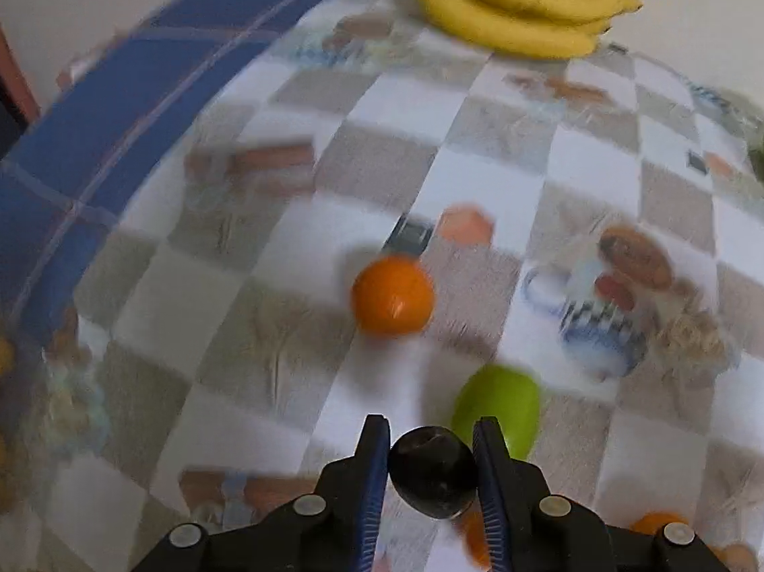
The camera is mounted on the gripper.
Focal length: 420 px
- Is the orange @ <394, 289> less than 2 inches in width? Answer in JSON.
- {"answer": true}
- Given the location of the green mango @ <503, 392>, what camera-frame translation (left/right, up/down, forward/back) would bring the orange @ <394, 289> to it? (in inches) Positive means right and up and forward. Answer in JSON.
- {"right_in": 1.7, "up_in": -1.6, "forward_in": -0.6}
